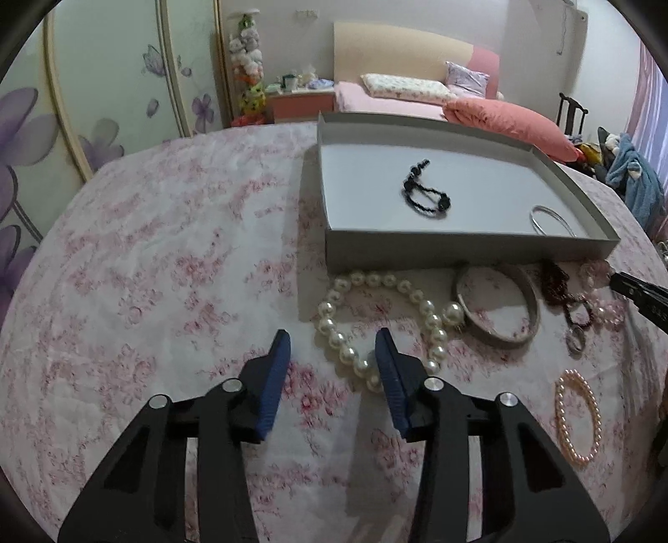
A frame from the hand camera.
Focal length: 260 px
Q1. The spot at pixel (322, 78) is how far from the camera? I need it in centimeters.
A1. That's 166.6 centimeters.

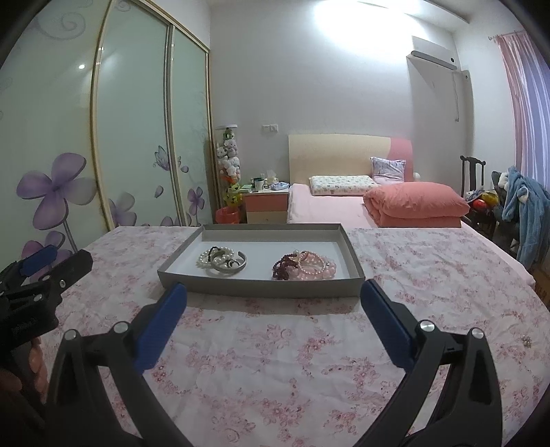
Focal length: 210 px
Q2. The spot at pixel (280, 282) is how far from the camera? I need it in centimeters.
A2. That's 28.1 centimeters.

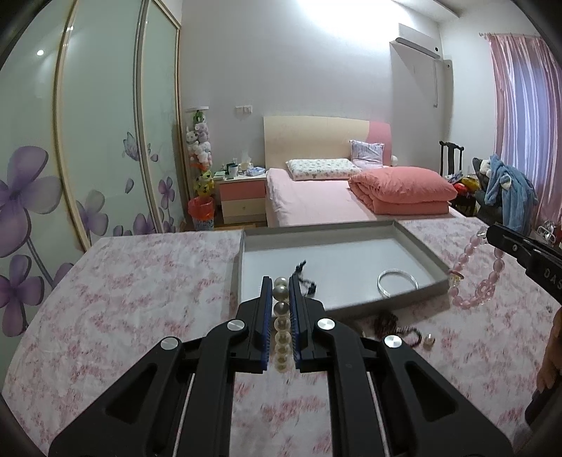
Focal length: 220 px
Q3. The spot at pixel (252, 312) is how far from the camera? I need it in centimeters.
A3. That's 9.1 centimeters.

